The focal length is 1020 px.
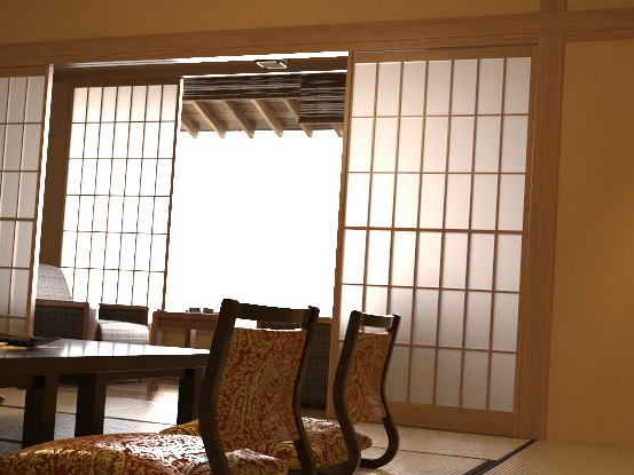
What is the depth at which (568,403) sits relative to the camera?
487cm

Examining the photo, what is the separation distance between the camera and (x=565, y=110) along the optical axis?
16.4ft

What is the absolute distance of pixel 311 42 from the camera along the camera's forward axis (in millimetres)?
5487

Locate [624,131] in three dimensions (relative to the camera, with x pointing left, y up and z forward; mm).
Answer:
(-1456, 505, 4905)

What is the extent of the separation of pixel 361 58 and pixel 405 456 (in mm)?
2328

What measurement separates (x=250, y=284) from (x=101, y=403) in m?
10.7

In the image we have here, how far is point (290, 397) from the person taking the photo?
271 centimetres

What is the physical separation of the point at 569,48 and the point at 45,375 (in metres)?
3.18

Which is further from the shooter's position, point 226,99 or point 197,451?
point 226,99

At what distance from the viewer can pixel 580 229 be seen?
4927 millimetres

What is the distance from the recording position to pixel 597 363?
4.84 metres

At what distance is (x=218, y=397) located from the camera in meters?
2.37

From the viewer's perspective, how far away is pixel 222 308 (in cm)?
233

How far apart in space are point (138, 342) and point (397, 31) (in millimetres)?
2782

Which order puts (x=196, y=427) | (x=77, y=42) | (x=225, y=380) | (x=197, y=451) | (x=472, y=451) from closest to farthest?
(x=225, y=380) < (x=197, y=451) < (x=196, y=427) < (x=472, y=451) < (x=77, y=42)

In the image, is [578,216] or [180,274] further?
[180,274]

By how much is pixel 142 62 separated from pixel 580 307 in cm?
283

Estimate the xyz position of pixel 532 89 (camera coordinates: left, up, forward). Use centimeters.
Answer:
(-106, 73, 509)

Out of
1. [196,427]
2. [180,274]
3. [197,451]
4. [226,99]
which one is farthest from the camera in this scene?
[180,274]

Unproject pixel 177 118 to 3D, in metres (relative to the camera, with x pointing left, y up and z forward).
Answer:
(1.06, 0.90, 7.66)

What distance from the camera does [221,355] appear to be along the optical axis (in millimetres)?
2324

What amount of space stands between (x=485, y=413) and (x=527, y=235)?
0.90m

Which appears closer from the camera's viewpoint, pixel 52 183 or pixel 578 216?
pixel 578 216
